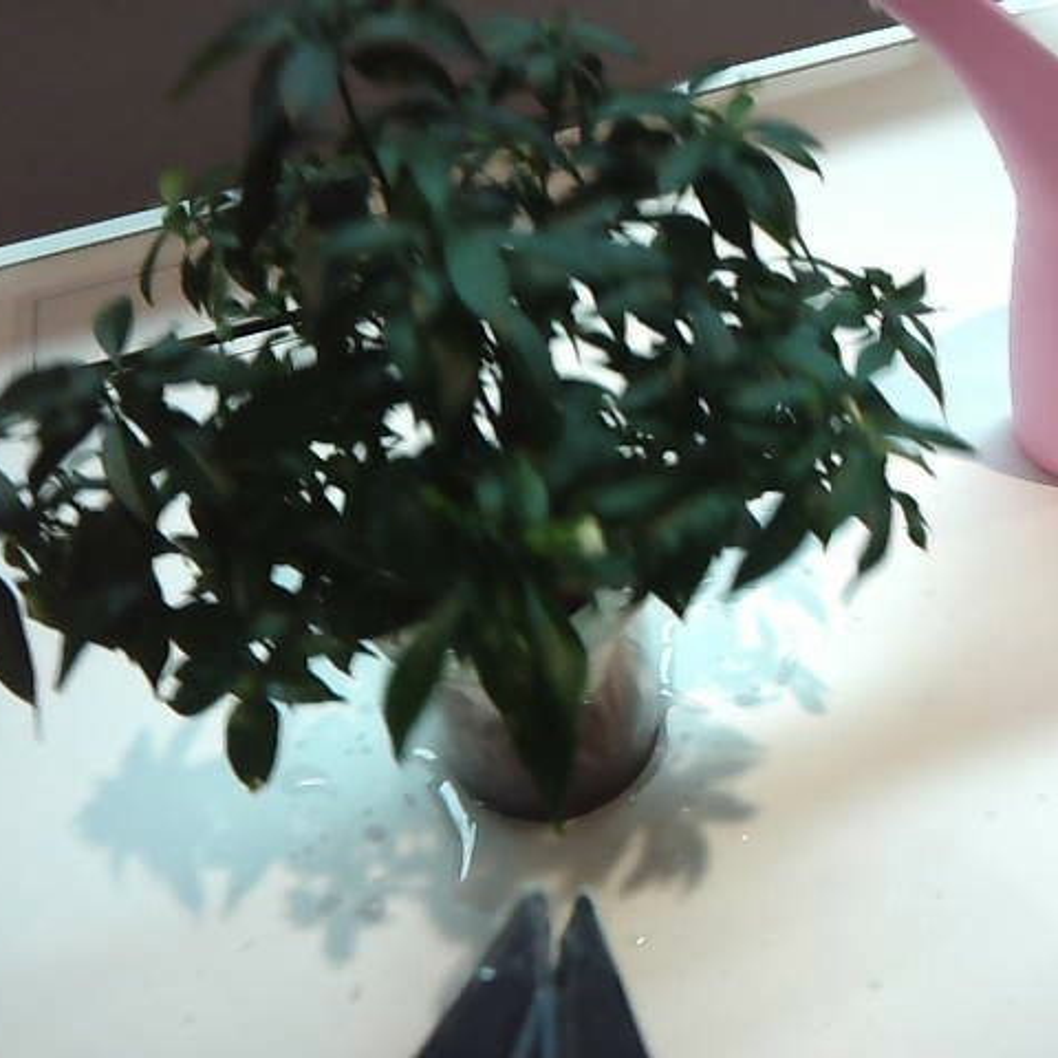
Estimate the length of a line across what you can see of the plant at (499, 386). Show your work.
Actual span ≈ 18.4 cm
Edges: (231, 763), (702, 103)
Span in pixels = √((702 − 231)² + (763 − 103)²) = 811 px
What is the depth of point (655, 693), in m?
0.46
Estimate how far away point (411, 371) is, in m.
0.17
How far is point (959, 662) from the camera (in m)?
0.47
